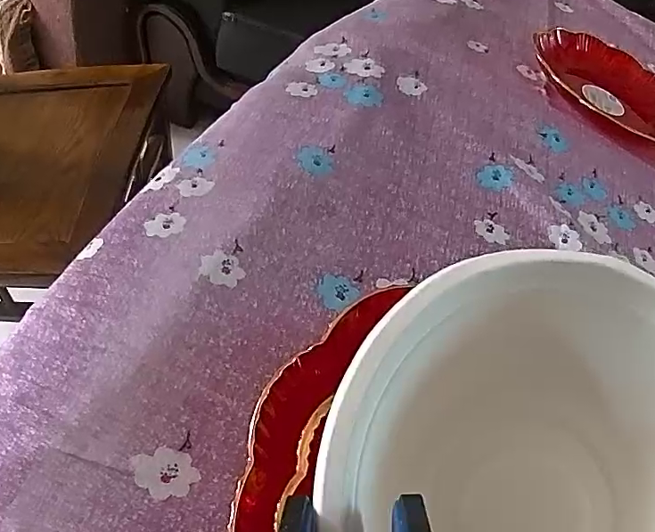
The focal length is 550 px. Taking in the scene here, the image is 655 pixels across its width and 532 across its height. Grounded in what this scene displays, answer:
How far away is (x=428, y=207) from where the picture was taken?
0.304 meters

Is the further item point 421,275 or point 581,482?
point 421,275

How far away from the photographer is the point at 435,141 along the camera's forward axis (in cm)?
33.9

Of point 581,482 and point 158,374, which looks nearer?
point 581,482

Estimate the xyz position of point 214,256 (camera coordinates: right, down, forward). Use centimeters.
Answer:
(-5.2, -0.5, 25.2)

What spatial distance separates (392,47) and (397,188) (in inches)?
5.77

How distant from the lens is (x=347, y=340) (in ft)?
0.646

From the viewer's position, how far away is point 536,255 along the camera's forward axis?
5.96 inches

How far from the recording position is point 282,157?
0.300 meters

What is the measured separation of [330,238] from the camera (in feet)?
0.897

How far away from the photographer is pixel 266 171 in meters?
0.291

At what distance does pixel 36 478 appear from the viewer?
177 millimetres

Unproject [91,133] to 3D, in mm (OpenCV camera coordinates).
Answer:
(-332, -199, 714)

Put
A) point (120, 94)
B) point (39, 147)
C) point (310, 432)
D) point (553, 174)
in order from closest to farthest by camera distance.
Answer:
point (310, 432), point (553, 174), point (39, 147), point (120, 94)

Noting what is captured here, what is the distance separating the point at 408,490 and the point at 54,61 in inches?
56.39

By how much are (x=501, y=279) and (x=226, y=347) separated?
0.403 feet

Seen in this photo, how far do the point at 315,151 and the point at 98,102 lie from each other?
23.34 inches
